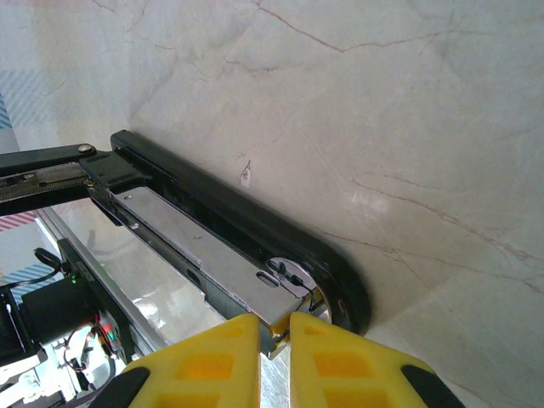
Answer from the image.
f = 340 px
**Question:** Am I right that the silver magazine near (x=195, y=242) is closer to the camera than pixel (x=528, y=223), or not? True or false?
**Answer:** False.

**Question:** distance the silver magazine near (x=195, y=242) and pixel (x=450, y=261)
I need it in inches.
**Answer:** 3.1 in.

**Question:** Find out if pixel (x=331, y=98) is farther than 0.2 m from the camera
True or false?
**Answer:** False.

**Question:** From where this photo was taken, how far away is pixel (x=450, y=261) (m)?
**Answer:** 0.075 m.

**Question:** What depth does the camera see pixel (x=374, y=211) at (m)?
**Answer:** 0.085 m.

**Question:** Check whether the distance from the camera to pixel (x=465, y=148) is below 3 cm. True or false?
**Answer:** False.

